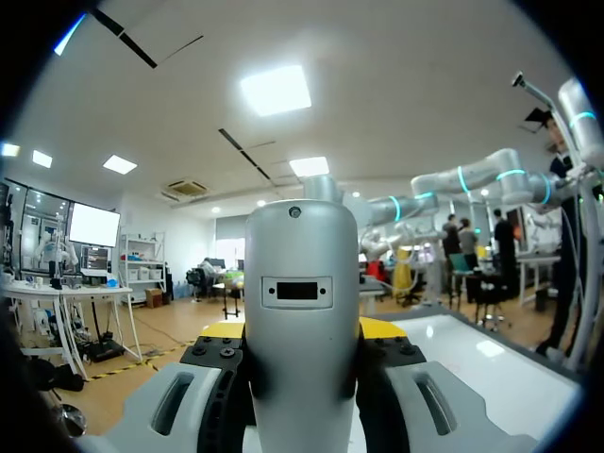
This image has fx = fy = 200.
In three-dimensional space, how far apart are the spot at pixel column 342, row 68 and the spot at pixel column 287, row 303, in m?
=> about 2.051 m
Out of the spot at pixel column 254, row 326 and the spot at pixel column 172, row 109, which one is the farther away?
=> the spot at pixel column 172, row 109
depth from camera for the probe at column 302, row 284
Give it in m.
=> about 0.071 m
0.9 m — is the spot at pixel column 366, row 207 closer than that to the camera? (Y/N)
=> Y
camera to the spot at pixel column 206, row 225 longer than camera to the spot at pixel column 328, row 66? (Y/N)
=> Y
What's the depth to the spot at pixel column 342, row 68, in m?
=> about 1.361 m
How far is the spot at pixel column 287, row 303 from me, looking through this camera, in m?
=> about 0.071 m
